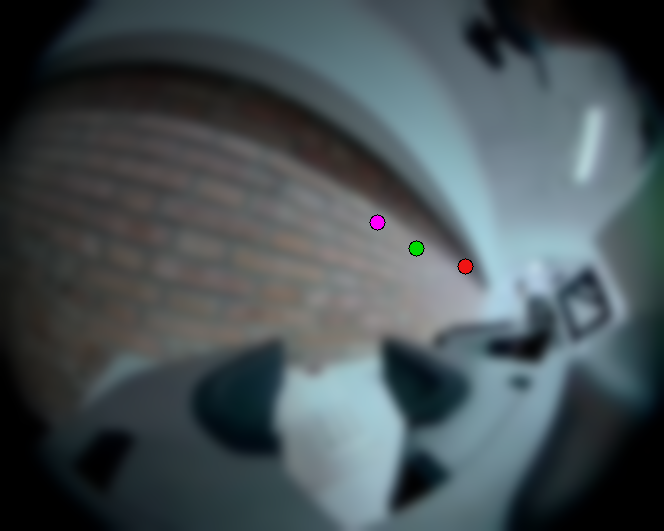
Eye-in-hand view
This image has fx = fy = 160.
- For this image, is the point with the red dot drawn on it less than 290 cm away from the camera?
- yes
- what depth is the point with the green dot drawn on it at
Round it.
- 64 cm
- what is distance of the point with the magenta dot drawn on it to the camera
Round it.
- 49 cm
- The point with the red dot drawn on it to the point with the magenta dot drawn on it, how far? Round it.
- 122 cm
